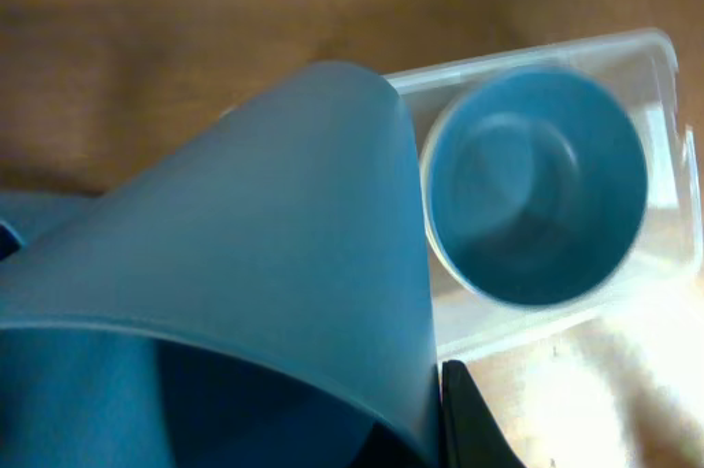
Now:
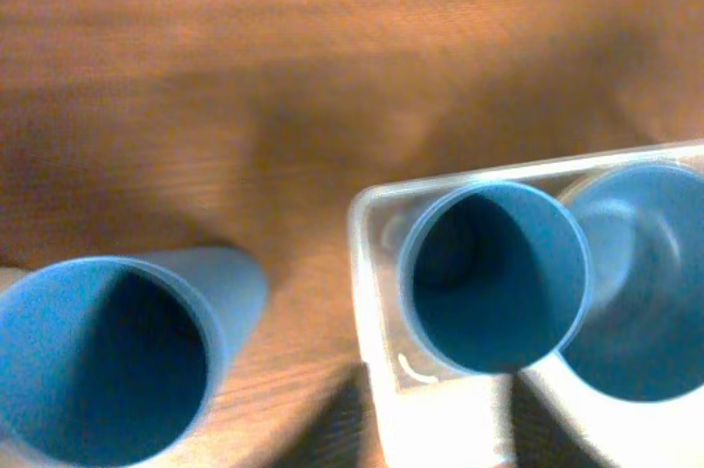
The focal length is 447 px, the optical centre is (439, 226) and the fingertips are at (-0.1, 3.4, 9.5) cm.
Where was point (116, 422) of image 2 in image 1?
out of view
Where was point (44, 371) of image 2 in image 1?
out of view
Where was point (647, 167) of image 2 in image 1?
[527, 70]
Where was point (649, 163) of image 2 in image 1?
[530, 66]
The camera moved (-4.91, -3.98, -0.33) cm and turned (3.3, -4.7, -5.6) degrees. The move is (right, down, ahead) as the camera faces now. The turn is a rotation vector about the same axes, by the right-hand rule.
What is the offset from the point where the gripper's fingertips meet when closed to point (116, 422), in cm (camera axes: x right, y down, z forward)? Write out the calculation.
Same point in image 1: out of view, so can't triangulate
Depth ≈ 21.0 cm
Right of the camera ≈ -15.4 cm
Down from the camera ≈ 9.4 cm
From the fingertips = (right, down, depth) - fingertips = (-15.4, 9.4, 21.0) - (-0.1, 3.4, 9.5) = (-15.3, 6.0, 11.5) cm
Between the fingers? no
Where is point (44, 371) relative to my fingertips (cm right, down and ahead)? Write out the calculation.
Same point in image 1: out of view, so can't triangulate
Depth ≈ 19.9 cm
Right of the camera ≈ -17.9 cm
Down from the camera ≈ 6.6 cm
From the fingertips = (right, down, depth) - fingertips = (-17.9, 6.6, 19.9) - (-0.1, 3.4, 9.5) = (-17.8, 3.2, 10.4) cm
Between the fingers? no
